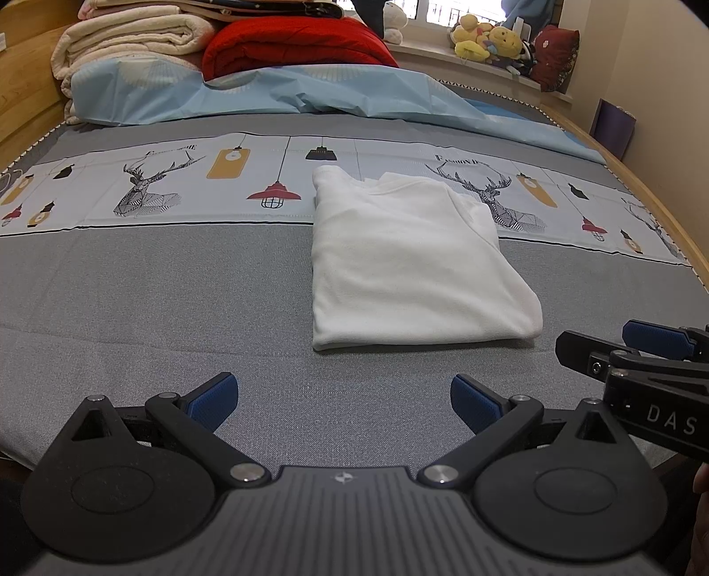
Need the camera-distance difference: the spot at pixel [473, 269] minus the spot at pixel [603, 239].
-15.6 cm

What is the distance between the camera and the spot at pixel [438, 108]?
71.5 cm

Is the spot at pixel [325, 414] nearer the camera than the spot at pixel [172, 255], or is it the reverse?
the spot at pixel [325, 414]

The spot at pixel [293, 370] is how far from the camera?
27.7 cm

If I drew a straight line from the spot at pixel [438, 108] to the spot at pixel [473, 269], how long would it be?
60.1 cm

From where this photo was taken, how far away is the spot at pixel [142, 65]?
58.2 cm

